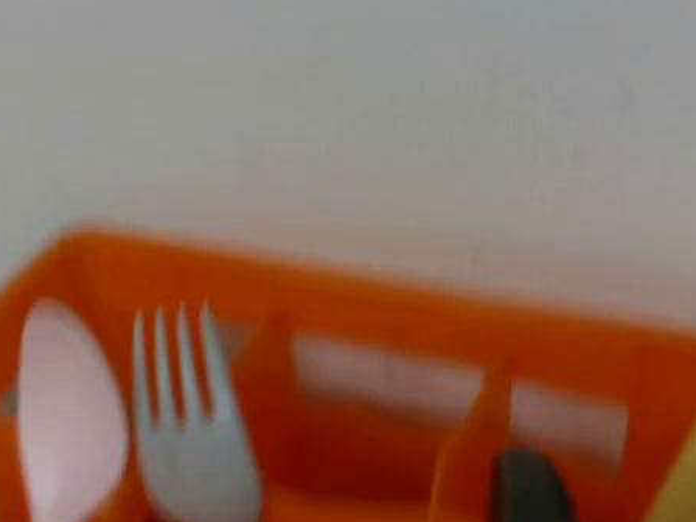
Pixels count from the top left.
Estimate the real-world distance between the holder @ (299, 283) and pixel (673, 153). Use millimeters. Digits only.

106

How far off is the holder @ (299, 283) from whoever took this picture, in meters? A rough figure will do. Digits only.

0.27

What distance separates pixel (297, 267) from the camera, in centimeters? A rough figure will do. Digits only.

27

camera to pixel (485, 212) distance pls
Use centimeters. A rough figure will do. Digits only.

26

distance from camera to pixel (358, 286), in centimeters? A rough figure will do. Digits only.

27

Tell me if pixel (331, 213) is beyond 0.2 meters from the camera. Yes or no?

yes

